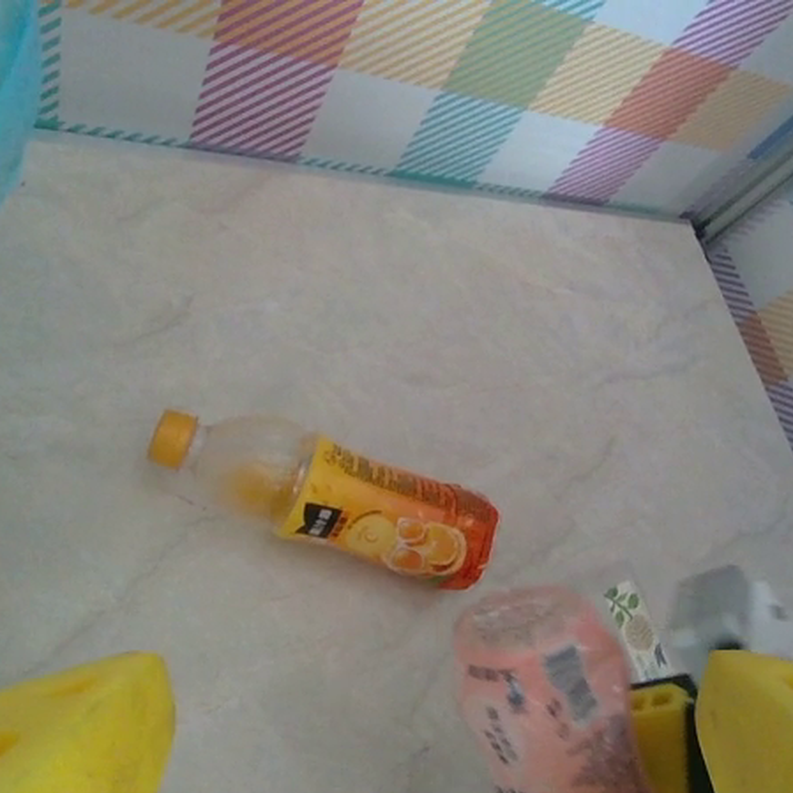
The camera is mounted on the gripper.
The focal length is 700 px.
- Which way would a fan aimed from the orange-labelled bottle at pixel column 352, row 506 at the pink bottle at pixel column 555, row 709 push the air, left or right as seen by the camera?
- Right
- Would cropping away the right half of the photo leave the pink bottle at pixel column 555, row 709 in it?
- No
